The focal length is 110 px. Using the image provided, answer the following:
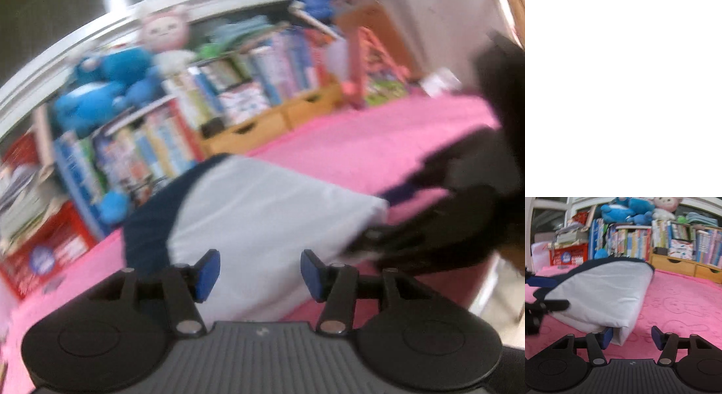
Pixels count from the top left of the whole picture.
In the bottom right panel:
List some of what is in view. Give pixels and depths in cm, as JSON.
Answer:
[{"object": "red crate", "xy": [570, 256], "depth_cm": 66.5}, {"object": "pink blanket", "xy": [691, 306], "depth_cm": 24.8}]

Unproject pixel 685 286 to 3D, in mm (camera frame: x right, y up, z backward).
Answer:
(229, 36, -379)

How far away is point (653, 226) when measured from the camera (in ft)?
1.776

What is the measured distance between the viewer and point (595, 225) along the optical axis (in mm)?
560

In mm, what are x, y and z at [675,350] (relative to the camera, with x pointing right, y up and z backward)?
(34, -36, -62)

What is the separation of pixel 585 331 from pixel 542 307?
7.3 centimetres

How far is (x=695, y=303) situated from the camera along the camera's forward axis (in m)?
0.263

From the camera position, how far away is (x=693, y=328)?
0.176 m

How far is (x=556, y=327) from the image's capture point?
0.554 ft

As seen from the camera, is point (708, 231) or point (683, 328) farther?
point (708, 231)

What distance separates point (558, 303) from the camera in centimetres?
12.6

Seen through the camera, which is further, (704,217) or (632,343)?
(704,217)

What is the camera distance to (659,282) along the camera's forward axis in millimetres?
407

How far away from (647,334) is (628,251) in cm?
55.8

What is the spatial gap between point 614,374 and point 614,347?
0.333 ft

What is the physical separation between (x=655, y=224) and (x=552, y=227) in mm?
792

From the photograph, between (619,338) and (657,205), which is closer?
(619,338)

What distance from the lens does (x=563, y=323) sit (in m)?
0.181
